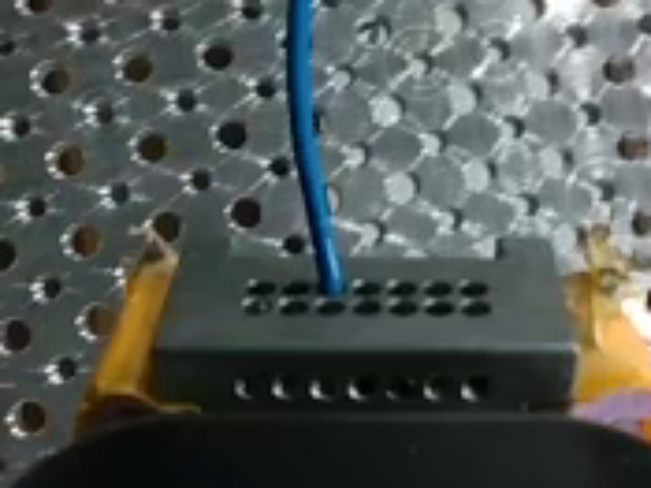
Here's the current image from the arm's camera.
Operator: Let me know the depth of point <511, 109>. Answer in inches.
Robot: About 11.5 inches.
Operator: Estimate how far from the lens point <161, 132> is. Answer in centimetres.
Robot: I'd say 28.7 centimetres.
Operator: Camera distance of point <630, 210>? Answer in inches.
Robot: Maybe 11.6 inches.
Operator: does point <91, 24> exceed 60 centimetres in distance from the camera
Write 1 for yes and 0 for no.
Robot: 0
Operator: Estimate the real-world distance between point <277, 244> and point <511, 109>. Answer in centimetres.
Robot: Roughly 7.1 centimetres.
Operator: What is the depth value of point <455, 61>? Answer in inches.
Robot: About 11.5 inches.
